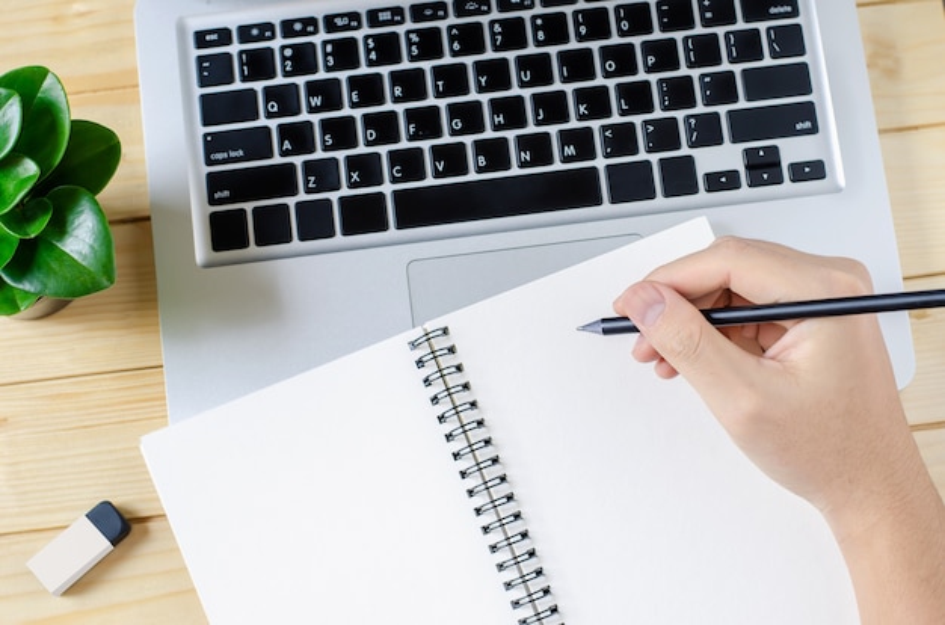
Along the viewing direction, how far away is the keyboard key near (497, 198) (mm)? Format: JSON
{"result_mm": 637}
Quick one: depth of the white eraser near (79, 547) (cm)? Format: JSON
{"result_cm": 63.5}
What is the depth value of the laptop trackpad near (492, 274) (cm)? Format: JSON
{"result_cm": 64.0}
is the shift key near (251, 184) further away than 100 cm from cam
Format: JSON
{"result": false}
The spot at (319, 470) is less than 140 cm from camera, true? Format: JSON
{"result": true}
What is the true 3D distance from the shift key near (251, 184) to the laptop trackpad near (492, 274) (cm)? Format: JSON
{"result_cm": 11.5}
